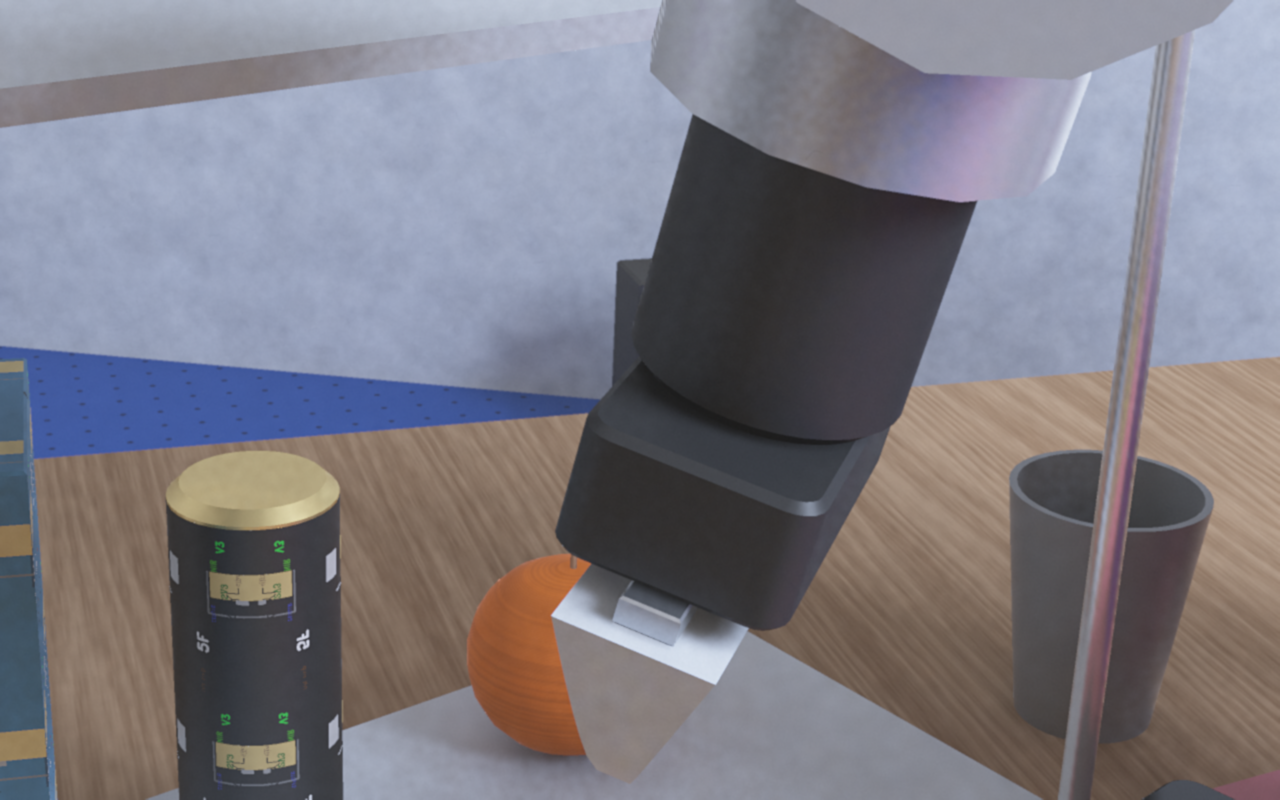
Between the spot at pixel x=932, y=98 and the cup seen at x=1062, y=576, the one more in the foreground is the spot at pixel x=932, y=98.
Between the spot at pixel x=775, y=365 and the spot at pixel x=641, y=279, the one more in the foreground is the spot at pixel x=775, y=365.
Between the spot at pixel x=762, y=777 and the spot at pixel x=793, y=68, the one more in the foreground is the spot at pixel x=793, y=68.
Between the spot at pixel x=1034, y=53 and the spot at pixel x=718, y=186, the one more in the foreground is the spot at pixel x=1034, y=53.
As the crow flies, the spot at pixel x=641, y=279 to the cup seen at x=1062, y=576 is 196.9 cm.
